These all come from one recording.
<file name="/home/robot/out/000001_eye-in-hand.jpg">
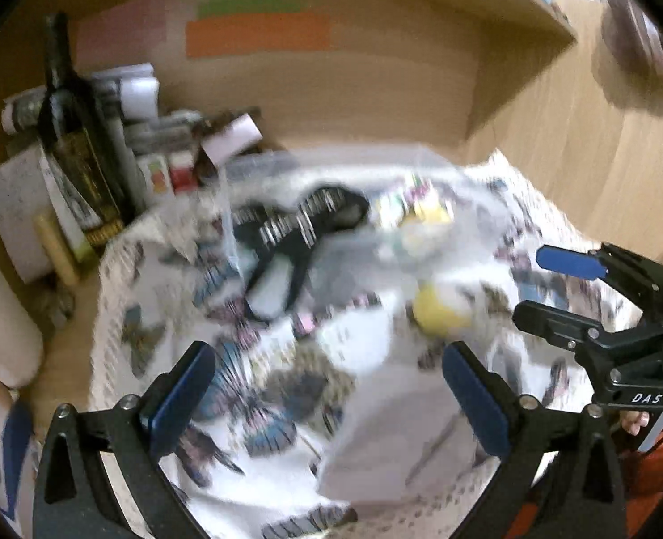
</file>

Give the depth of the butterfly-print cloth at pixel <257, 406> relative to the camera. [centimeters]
Maybe 15.6 centimeters.
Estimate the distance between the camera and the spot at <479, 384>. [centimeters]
Its depth is about 7.6 centimeters.
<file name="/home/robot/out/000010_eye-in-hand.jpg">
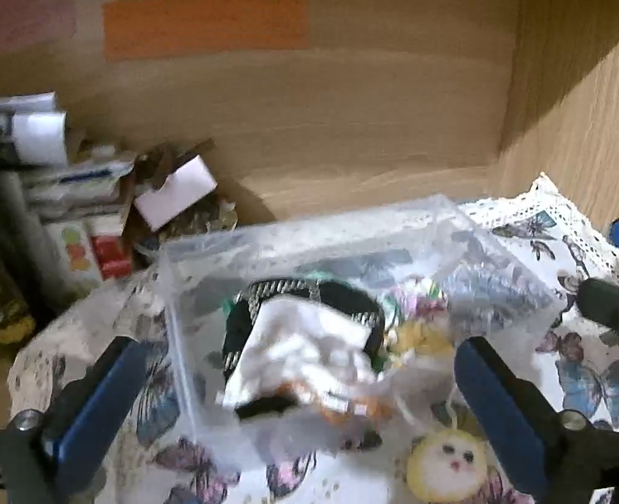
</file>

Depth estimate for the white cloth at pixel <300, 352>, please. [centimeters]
The camera is 18.2 centimeters from the white cloth at pixel <300, 352>.
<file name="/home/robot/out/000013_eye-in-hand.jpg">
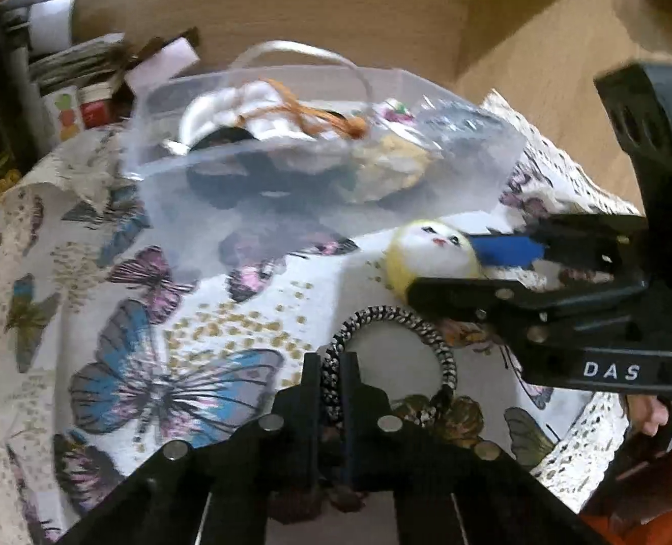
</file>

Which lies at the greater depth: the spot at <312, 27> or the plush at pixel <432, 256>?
The spot at <312, 27>, I'd say.
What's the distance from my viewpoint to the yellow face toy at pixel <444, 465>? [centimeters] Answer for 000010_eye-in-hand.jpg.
The yellow face toy at pixel <444, 465> sits about 20.5 centimeters away.
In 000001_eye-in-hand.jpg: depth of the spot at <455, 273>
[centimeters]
I'd say 26.1 centimeters.
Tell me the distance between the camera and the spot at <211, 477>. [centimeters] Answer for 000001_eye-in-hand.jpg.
Roughly 11.1 centimeters from the viewpoint.
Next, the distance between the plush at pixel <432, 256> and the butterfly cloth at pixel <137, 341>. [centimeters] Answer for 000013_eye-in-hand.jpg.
Estimated: 14.2 centimeters.
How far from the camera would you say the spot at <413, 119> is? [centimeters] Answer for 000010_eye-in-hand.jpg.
44.3 centimeters, roughly.
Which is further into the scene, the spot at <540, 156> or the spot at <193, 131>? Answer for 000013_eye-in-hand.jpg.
The spot at <540, 156> is more distant.
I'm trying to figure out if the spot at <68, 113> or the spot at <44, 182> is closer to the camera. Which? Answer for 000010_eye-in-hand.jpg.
The spot at <44, 182>, by the look of it.
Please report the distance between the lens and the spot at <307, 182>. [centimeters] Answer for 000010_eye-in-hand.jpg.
That's 44.5 centimeters.
